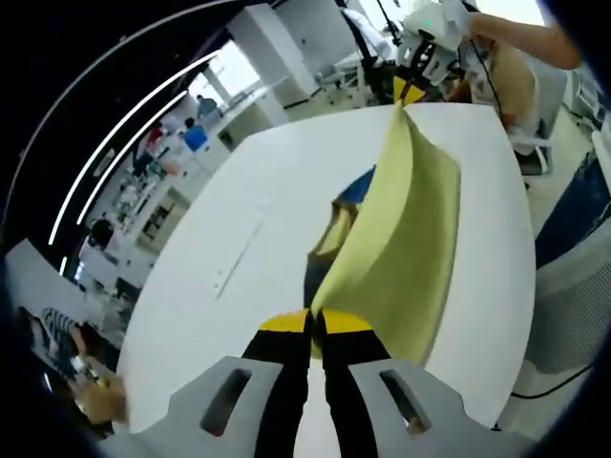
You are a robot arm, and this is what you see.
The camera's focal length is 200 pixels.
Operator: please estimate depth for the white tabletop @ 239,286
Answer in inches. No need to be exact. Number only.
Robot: 16
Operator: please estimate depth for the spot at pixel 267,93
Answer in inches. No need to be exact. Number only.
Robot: 102
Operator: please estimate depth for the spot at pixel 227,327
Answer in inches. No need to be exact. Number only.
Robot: 14
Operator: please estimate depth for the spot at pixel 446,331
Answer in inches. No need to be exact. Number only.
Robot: 7
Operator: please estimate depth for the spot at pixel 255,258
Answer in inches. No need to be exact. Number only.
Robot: 17
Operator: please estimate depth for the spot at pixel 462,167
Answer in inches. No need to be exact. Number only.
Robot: 12
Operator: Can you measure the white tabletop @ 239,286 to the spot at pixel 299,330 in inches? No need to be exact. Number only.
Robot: 14
